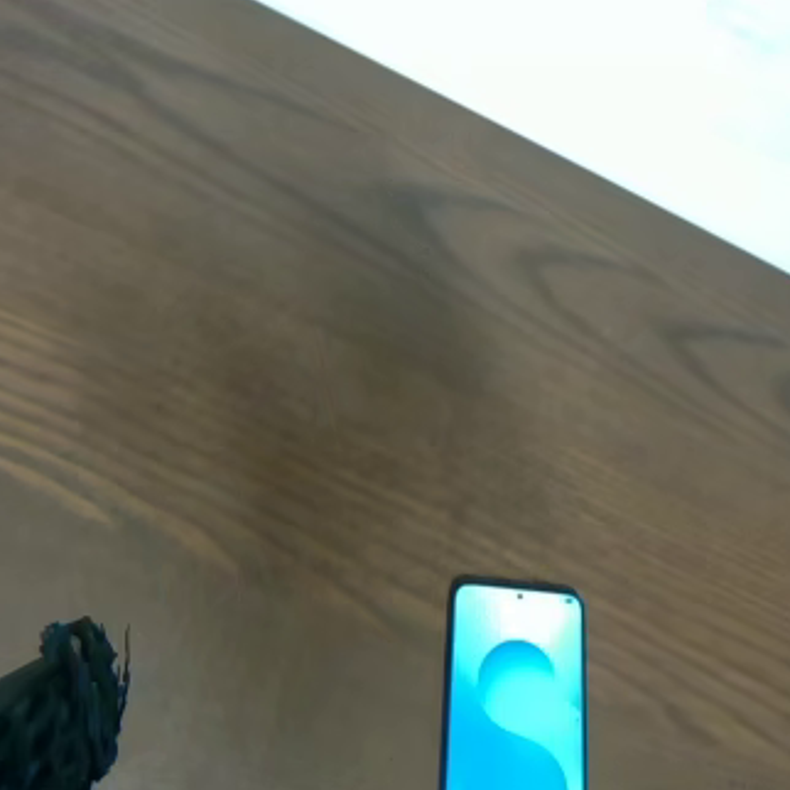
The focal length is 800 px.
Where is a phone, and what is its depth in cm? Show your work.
Location: (511, 749)
Opposite edges: (442, 717), (585, 717)
Size in pixels = 585 − 442 = 143 px
True size ≈ 7.5 cm
Depth = focal length × true size / size in pixels = 800 × 7.5 / 143 = 42.0 cm
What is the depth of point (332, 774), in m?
0.37
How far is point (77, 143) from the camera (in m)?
0.44
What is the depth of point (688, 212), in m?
0.58
